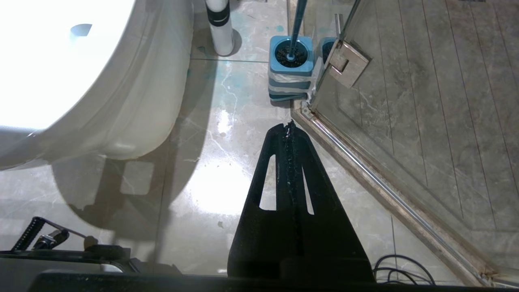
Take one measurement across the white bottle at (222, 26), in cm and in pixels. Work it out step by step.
Real size ≈ 5.6 cm
Opposite edges: (210, 28), (231, 25)
Size in the image = √((231 - 210)² + (28 - 25)²) = 21 px
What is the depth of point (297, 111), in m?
0.679
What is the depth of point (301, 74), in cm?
56.5
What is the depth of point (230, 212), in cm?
64.4
